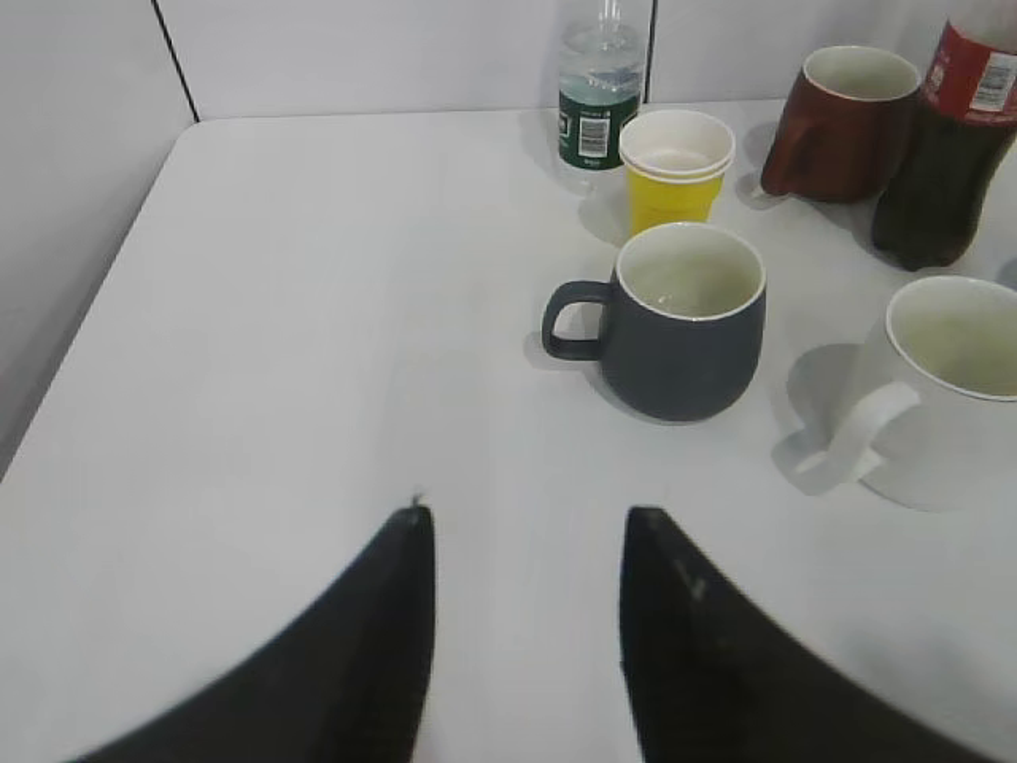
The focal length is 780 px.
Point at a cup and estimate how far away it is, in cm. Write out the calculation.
Location: (676, 348)
Endpoints: (617, 391), (720, 229)
Span in the image = √((720 - 617)² + (391 - 229)²) = 192 px
True span ≈ 10.6 cm
Depth = focal length × true span / span in the image = 780 × 10.6 / 192 = 43.1 cm
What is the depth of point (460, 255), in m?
0.547
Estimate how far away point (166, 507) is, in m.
0.412
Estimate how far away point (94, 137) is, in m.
0.573
